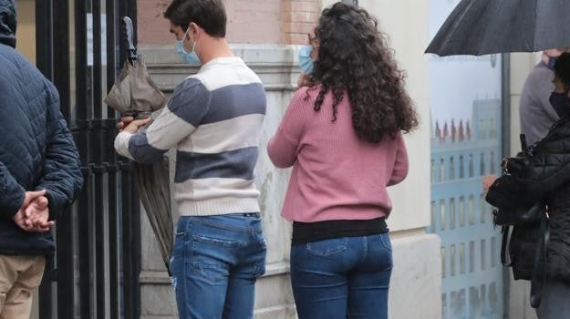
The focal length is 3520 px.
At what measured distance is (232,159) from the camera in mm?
13336

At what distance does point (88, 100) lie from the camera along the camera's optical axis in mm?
15898

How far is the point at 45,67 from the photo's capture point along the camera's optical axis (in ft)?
51.1

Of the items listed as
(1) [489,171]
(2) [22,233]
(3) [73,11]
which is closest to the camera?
(2) [22,233]

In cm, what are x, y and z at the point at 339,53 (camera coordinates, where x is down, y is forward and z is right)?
(-39, 1301, 20)

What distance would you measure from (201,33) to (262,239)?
844mm

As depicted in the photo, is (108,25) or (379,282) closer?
(379,282)

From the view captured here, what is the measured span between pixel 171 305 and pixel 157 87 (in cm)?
151

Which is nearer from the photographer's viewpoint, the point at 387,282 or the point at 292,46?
the point at 387,282

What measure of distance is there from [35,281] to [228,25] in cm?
395

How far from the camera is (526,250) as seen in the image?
43.3 feet

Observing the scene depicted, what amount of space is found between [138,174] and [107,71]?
63.6 inches

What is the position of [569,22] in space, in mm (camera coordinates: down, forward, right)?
(-493, 12608, 1020)

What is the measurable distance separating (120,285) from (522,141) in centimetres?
349

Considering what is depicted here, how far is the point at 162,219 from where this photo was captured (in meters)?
14.6

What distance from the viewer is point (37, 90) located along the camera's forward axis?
12821 millimetres

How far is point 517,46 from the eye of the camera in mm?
12669

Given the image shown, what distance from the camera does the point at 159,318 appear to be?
1662 centimetres

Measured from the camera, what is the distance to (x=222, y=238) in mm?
13290

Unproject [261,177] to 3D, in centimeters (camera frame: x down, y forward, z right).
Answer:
(9, 1706, -11)

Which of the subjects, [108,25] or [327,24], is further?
[108,25]

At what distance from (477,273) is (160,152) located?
9.04m

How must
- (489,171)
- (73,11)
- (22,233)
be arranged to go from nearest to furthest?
1. (22,233)
2. (73,11)
3. (489,171)
